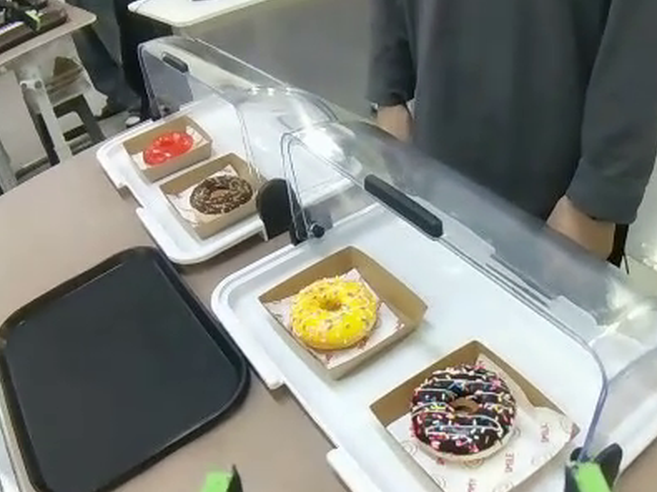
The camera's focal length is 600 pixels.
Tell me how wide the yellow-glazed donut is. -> roughly 8.8 cm
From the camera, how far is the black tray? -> roughly 63.6 cm
